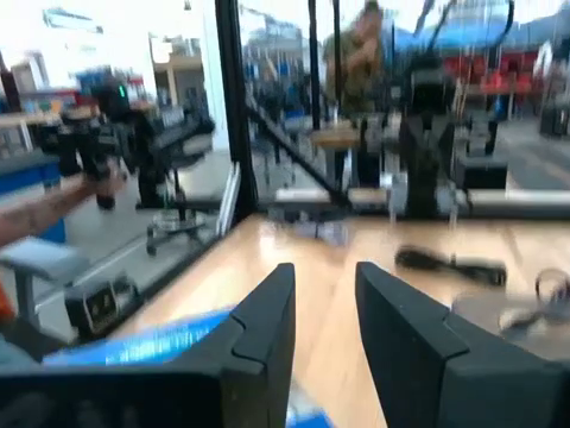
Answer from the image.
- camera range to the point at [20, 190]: 2281 millimeters
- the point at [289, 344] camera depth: 77 millimeters
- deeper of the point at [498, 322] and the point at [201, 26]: The point at [201, 26]
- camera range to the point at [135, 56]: 3995 millimeters
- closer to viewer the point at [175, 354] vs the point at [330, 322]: The point at [175, 354]
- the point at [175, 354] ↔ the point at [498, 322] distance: 329 millimeters
